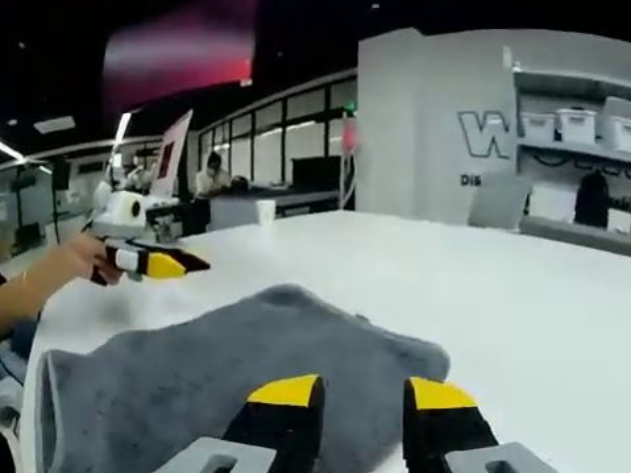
farther from lens, the towel at (219, 373) or the surface at (216, 63): the surface at (216, 63)
the surface at (362, 204) depth (from camera): 2.9 m
sensor-to-surface at (441, 199) distance: 2.5 m
farthest of the surface at (339, 355) and the surface at (486, 115): the surface at (486, 115)
the surface at (451, 113)/the surface at (393, 256) closer to camera: the surface at (393, 256)
3D distance between the towel at (219, 373) and the surface at (441, 199): 2.7 m
